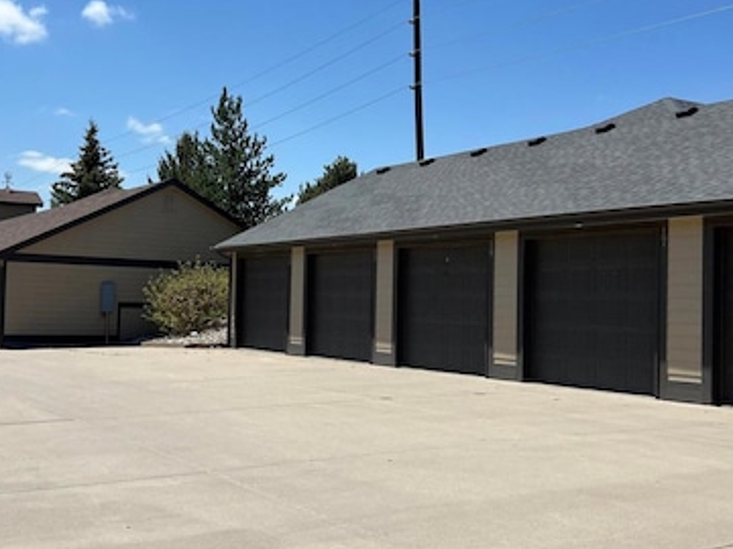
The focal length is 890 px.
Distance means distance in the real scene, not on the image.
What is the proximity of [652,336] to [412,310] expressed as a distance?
6.46m

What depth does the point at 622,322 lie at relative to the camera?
599 inches

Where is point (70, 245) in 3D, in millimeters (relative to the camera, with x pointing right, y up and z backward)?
(-9798, 971, -29139)

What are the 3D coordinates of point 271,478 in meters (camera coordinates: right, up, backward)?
(-0.80, -1.73, -7.50)

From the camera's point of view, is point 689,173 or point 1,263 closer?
point 689,173

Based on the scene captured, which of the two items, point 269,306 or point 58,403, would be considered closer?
point 58,403

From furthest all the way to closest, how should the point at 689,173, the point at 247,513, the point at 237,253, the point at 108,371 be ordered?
the point at 237,253 → the point at 108,371 → the point at 689,173 → the point at 247,513

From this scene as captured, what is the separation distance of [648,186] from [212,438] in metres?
9.16

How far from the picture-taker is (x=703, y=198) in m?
13.6

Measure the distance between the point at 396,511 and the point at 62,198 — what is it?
65.3 m

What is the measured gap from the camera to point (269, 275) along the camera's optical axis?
25391mm

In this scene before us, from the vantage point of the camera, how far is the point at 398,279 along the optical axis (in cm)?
2025

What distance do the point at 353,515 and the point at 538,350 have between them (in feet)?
36.0

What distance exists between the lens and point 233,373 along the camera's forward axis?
18.1 meters

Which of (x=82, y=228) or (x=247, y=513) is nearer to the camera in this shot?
(x=247, y=513)

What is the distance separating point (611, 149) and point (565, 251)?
134 inches

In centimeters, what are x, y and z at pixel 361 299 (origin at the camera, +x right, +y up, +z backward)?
(-13, -62, -2157)

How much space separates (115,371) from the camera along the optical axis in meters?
18.4

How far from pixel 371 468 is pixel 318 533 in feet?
7.44

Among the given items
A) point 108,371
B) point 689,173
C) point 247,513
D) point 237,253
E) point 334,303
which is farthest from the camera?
point 237,253

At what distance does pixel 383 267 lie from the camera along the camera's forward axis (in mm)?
20660

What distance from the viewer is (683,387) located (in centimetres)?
1393

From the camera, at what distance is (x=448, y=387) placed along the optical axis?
15783 mm
